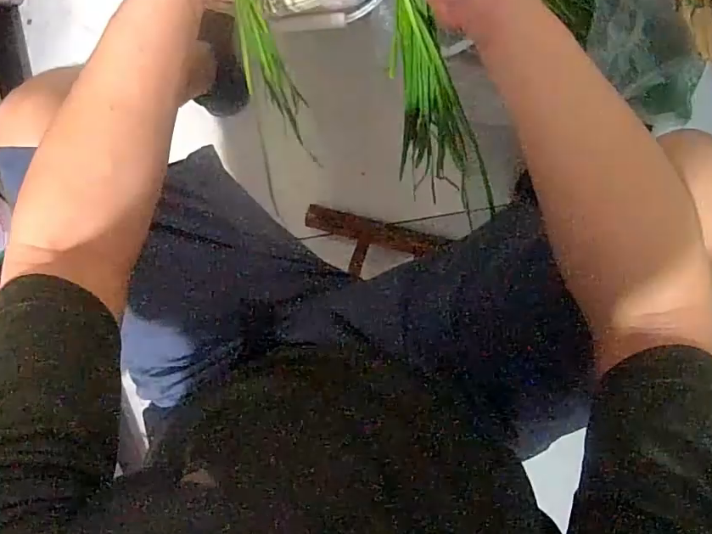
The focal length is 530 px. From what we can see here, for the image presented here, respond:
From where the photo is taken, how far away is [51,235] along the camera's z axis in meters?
0.280

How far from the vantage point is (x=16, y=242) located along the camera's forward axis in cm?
27.6

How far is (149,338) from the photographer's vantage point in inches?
18.42

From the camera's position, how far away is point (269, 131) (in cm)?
83.9
